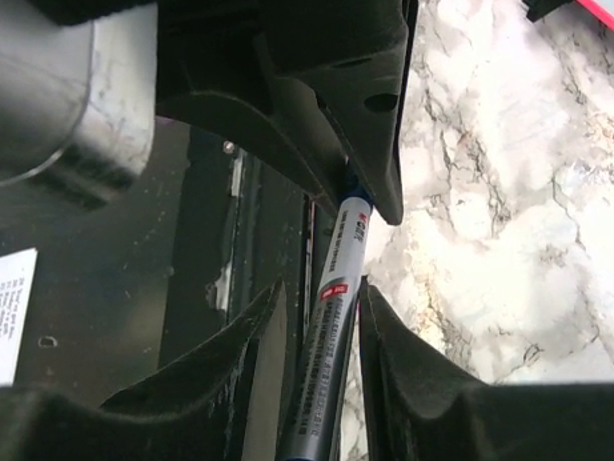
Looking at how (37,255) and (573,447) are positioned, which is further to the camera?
(37,255)

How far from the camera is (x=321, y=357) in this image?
10.9cm

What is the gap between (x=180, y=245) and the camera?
0.455m

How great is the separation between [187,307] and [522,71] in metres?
0.313

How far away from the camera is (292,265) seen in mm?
399

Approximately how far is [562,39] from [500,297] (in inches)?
7.52

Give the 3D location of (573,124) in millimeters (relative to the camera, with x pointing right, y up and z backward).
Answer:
(176, 70, -333)

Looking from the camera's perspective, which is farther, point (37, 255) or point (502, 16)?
point (37, 255)

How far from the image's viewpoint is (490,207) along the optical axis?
0.341m

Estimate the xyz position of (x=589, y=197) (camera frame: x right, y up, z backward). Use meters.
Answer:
(0.176, 0.020, -0.313)

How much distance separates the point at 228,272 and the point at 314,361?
0.320m

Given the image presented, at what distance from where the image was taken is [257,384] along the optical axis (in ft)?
0.322

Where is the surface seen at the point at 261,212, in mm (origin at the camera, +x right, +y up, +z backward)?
(-36, 15, -429)

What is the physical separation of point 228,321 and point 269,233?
0.246 ft

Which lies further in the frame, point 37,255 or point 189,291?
point 37,255

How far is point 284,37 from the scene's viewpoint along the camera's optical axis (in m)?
0.087

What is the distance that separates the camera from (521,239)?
32.5 cm

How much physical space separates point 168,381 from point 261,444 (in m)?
0.033

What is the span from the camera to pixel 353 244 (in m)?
0.143

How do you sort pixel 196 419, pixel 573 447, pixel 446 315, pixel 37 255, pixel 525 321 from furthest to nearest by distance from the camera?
pixel 37 255
pixel 446 315
pixel 525 321
pixel 196 419
pixel 573 447

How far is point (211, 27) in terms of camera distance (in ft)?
0.359

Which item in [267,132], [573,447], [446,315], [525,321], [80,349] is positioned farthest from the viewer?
[80,349]

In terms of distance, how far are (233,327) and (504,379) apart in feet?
0.807
